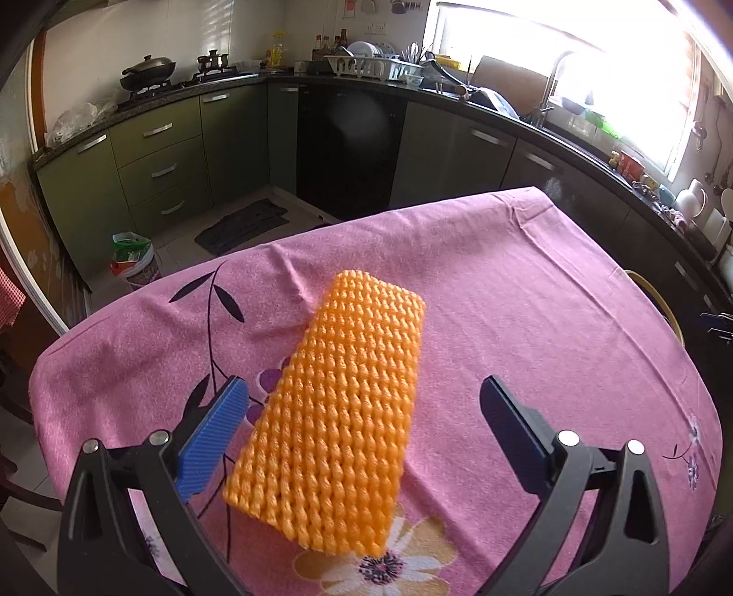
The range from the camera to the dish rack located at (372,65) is 98.4 cm.
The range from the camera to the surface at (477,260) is 23.8 cm.
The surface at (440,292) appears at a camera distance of 20.4 cm.
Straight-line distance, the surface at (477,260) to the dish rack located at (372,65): 130.3 cm.
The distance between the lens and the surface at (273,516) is 7.7 cm.
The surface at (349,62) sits 102.9 cm from the camera.
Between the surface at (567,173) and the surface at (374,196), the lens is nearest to the surface at (567,173).
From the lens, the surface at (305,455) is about 9.7 cm away.
